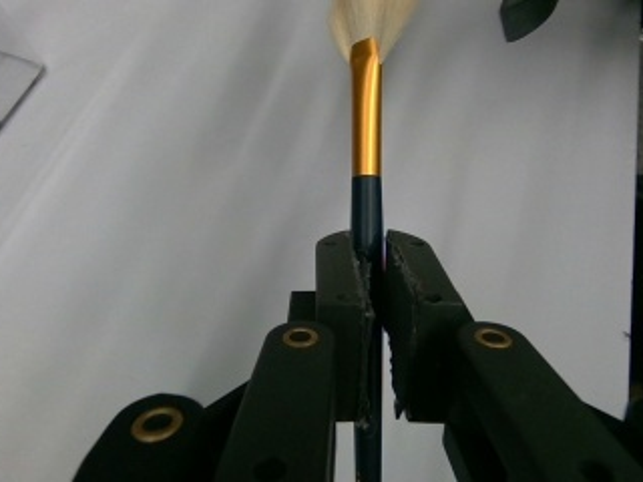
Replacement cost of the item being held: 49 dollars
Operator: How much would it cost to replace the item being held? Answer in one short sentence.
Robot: It would cost 49 dollars to replace.
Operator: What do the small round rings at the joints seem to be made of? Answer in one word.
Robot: Metal
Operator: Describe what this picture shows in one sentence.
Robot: Two black jaws hold a brush with pale bristles, a shiny gold collar and a dark handle above a whitish surface.
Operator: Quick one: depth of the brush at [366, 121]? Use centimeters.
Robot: 9.2 cm
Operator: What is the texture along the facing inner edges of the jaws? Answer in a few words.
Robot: Rough and ragged
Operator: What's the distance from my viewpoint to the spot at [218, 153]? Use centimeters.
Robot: 22.0 cm
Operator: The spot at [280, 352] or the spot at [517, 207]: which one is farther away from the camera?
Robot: the spot at [517, 207]
